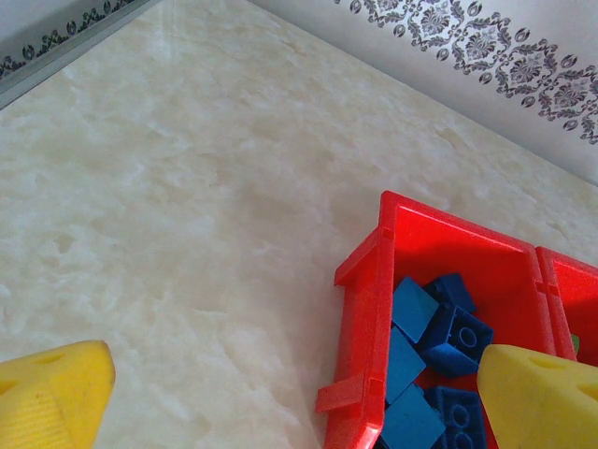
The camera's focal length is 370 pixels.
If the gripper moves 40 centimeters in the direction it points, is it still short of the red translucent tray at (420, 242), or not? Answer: no
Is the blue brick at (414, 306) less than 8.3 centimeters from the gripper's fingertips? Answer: no
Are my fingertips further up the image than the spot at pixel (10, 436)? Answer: yes
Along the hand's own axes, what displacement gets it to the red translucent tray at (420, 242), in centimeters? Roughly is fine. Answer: 9 centimeters to the right; 5 centimeters down; 16 centimeters forward
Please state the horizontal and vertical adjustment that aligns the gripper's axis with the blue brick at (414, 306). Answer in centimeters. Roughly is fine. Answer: 8 centimeters to the right; 9 centimeters down
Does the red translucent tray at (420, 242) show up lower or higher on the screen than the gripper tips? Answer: higher
